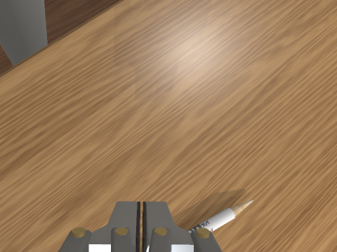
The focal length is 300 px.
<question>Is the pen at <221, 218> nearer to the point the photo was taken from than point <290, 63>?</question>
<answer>yes</answer>
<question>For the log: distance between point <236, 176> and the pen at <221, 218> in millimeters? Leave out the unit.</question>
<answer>34</answer>
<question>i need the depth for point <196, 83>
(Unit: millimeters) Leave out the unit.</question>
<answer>222</answer>
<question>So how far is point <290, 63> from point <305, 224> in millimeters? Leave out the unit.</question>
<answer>133</answer>
